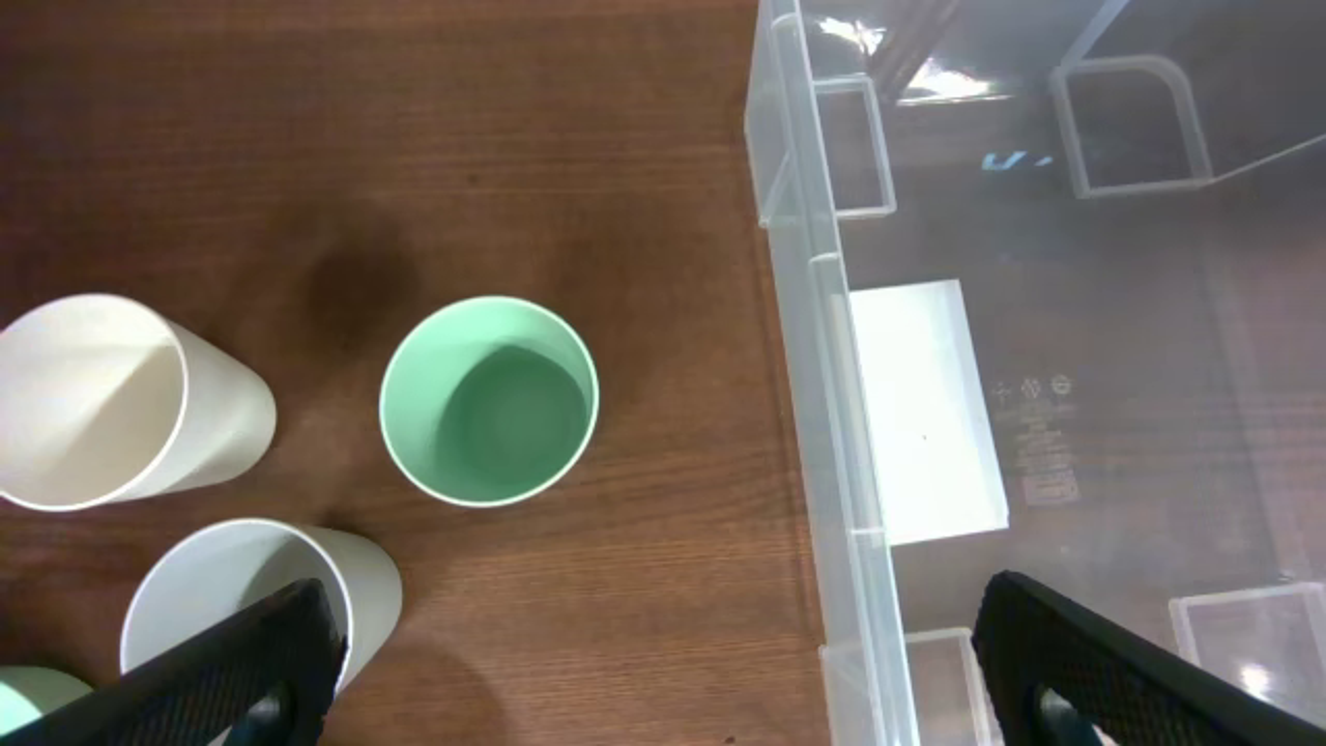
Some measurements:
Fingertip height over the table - 8.9 inches
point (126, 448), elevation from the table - 1.1 inches
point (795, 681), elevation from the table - 0.0 inches
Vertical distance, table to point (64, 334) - 2.9 inches
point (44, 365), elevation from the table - 2.7 inches
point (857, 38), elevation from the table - 1.0 inches
